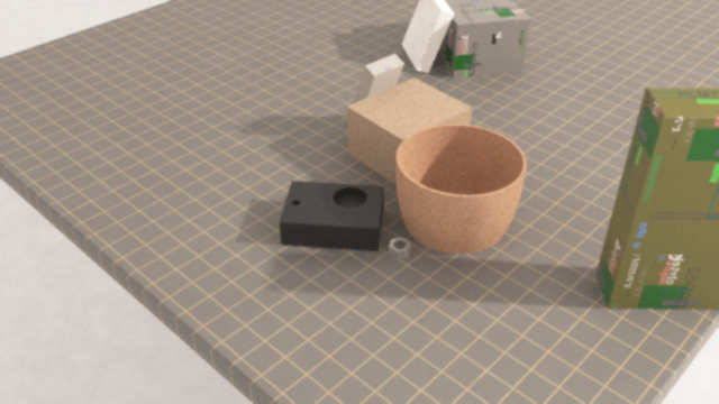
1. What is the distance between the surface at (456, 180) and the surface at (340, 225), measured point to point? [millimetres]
154 mm
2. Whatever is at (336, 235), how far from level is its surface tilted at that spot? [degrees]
90°
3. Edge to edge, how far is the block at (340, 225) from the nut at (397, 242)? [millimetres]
10 mm
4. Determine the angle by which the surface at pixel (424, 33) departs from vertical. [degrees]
20°
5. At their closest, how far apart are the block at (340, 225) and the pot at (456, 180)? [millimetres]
14 mm
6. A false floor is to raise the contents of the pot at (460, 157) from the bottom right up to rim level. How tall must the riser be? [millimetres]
74 mm
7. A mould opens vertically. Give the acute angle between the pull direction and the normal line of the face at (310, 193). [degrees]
0°
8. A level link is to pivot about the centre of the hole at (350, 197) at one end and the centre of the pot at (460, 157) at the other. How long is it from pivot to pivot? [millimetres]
106 mm
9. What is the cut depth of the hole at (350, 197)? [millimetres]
10 mm
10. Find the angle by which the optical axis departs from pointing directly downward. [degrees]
52°
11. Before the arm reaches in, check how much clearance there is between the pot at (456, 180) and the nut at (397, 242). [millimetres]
11 mm
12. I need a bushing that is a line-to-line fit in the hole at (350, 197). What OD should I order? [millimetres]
34 mm
